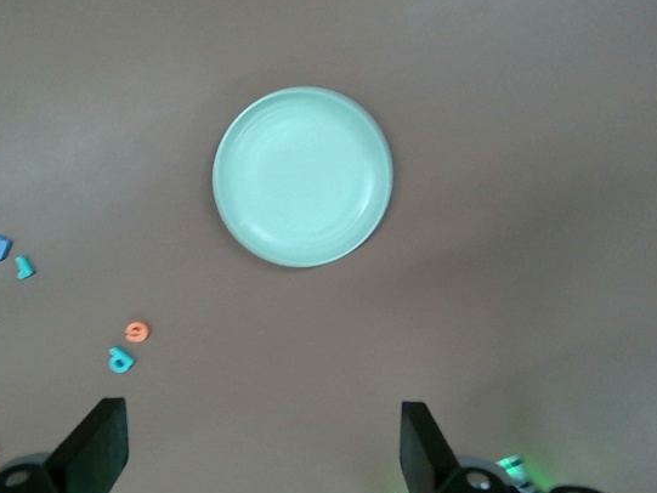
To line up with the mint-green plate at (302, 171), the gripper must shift right.
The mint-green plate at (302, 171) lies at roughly 0.547m from the camera.
